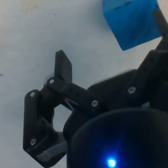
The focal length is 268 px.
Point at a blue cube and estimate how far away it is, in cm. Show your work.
Location: (132, 10)
Edges: (107, 22), (157, 2)
Size in the image = sqrt((157 - 107)^2 + (22 - 2)^2) = 54 px
True size: about 4.8 cm
Depth = focal length * true size / size in the image = 268 * 4.8 / 54 = 23.8 cm
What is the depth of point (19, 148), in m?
0.483
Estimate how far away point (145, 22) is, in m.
0.256
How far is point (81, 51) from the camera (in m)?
0.345
